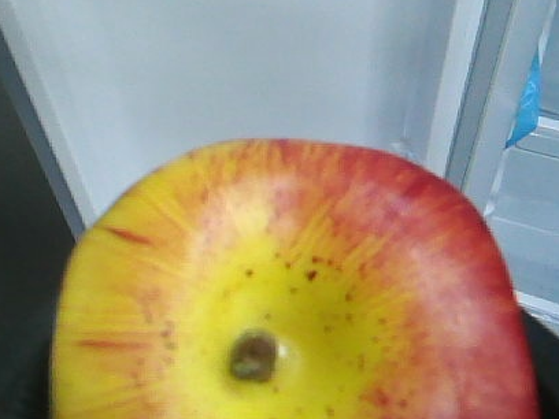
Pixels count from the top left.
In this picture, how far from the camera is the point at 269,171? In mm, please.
94 millimeters, roughly.
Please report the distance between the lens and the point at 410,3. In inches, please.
I'd estimate 19.4 inches.
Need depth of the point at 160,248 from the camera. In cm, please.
Around 8.9 centimeters.
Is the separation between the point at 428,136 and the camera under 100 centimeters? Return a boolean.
true
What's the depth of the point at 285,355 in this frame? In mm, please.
I'd say 86 millimeters.
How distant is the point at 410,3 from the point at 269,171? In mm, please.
Roughly 436 millimeters.
